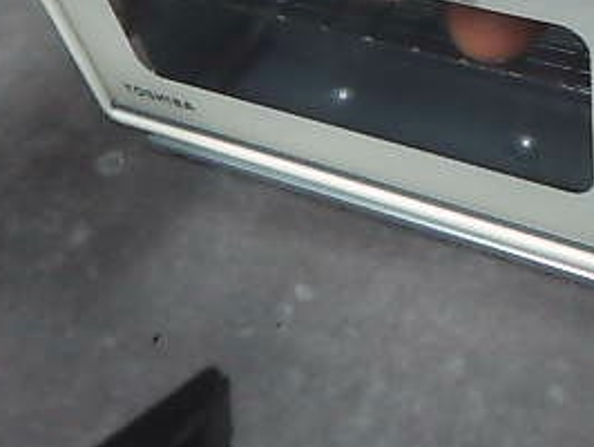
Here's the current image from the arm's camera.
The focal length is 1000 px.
Q1. Along the optical axis, what's the offset from the point at (193, 443) to the point at (333, 367)? A rough figure will do. Reply in plain English.
A1. Seen from the camera, the point at (333, 367) lies further off than the point at (193, 443) by about 331 millimeters.

Q2. please estimate depth for the point at (197, 390)
A rough figure will do. Reply in plain English.
A2. The distance between the lens and the point at (197, 390) is 119 millimeters.

Q3. What distance is there between the point at (193, 443) and the point at (63, 204)? A rough figure will do. Reply in plain English.
A3. Straight-line distance, the point at (193, 443) to the point at (63, 204): 445 millimeters.

Q4. Measure the straight-line distance from the point at (333, 367) to the point at (579, 276). A rough figure will do. Reply in plain English.
A4. Going straight from the point at (333, 367) to the point at (579, 276) covers 112 millimeters.

Q5. the depth at the point at (63, 204)? A rough figure will do. Reply in plain English.
A5. The point at (63, 204) has a depth from the camera of 539 millimeters.

